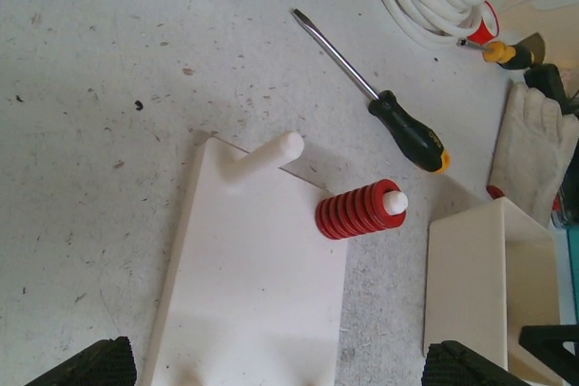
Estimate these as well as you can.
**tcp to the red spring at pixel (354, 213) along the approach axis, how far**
Around 5.4 inches.

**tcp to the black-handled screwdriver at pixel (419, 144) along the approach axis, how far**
Around 10.4 inches.

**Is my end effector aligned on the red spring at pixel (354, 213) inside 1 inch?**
No.

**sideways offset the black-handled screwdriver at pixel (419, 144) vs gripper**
Right 4.8 inches.

